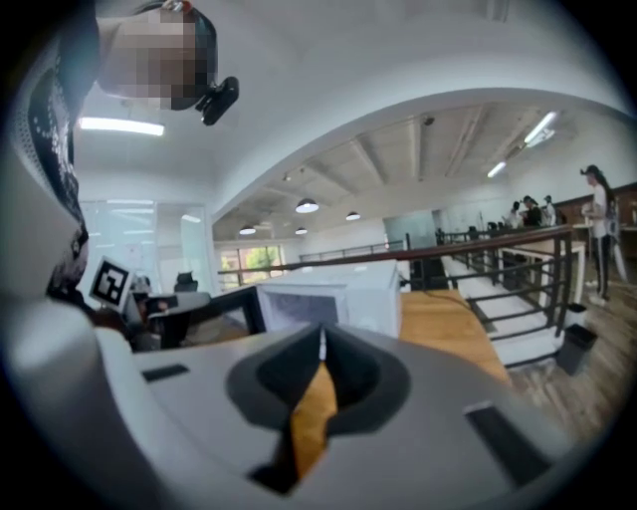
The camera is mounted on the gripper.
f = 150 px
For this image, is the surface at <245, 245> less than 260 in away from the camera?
yes
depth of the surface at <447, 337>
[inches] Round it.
14 in
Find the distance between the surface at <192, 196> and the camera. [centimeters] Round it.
235 cm
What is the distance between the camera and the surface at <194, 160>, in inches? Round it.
91 in
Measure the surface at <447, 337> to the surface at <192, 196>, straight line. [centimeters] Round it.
384 cm
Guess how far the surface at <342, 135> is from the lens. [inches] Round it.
47 in
